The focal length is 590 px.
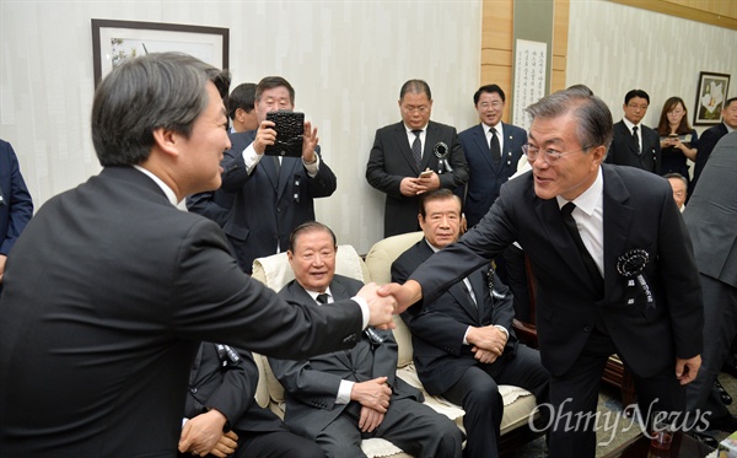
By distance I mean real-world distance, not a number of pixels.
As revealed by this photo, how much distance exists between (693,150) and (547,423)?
4540mm

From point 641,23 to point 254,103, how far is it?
4.88m

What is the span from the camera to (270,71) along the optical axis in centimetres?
365

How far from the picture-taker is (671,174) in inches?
145

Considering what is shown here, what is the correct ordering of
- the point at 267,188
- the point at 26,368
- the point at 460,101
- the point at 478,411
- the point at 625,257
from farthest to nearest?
1. the point at 460,101
2. the point at 267,188
3. the point at 478,411
4. the point at 625,257
5. the point at 26,368

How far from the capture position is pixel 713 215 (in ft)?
8.42

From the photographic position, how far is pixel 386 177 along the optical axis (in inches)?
150

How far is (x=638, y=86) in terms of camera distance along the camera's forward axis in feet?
20.9

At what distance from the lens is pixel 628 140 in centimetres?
536

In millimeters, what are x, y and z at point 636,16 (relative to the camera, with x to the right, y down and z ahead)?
(2777, -2199, 6145)

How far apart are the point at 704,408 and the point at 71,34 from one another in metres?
3.62

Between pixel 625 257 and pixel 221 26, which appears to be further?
pixel 221 26

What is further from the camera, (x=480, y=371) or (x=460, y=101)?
(x=460, y=101)

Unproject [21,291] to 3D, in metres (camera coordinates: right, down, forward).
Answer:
(-0.63, 0.11, 1.08)

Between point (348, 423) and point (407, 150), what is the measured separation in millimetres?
2112

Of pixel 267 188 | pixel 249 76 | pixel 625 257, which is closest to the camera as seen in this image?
pixel 625 257

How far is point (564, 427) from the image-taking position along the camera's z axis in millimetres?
1978

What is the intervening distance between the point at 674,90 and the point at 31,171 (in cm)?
660

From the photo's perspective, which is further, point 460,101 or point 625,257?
point 460,101

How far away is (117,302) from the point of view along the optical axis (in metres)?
1.04

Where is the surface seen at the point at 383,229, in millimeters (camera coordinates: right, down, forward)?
(110, 0, 4254)

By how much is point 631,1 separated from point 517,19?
6.65 feet

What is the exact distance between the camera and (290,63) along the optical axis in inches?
146
